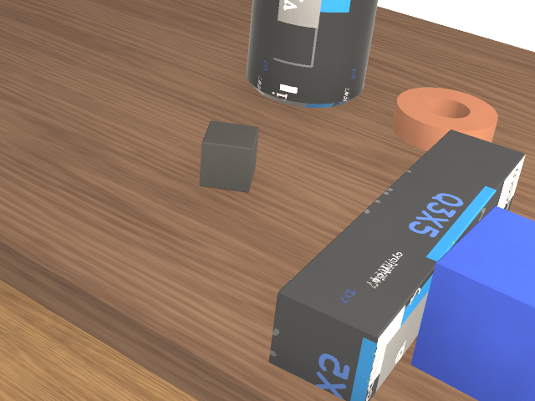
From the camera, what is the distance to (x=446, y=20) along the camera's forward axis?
1082mm

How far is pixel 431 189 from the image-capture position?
0.419m

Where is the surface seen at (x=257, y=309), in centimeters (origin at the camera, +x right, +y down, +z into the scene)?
(-0.5, 5.2, 38.6)

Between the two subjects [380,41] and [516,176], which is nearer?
[516,176]

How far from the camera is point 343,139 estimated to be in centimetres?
54.8

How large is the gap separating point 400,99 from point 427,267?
233 mm

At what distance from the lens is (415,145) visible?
548 millimetres

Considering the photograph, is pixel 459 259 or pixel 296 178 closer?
pixel 459 259

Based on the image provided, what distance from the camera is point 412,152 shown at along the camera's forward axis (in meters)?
0.542

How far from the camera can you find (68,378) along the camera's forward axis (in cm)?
146.1

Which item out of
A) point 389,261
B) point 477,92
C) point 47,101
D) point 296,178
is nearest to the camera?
point 389,261

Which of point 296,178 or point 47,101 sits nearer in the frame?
point 296,178

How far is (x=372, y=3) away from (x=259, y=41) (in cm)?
8.3

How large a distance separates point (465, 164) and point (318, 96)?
0.523ft

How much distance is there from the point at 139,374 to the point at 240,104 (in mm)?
1009

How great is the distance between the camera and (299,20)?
0.549m

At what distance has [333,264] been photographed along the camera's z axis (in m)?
0.354

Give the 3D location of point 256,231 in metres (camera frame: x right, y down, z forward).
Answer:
(-0.006, 0.017, 0.442)

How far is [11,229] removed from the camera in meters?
0.423

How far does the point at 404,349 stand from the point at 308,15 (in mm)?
266

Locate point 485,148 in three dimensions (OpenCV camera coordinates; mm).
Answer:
(125, -30, 466)

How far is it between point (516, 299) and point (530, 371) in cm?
3.2

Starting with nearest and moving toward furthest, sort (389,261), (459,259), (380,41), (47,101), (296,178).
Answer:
1. (459,259)
2. (389,261)
3. (296,178)
4. (47,101)
5. (380,41)
